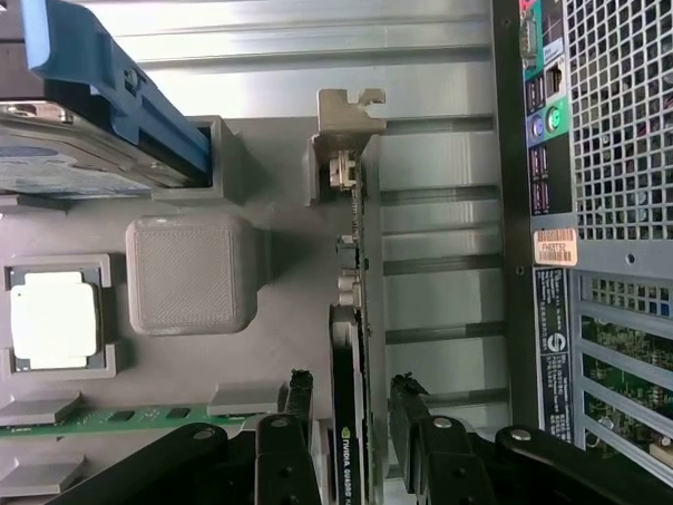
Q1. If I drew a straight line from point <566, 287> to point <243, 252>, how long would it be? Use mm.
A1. ~202 millimetres.

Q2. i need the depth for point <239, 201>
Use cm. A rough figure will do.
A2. ~23 centimetres.

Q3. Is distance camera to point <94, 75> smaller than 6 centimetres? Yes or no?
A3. No.

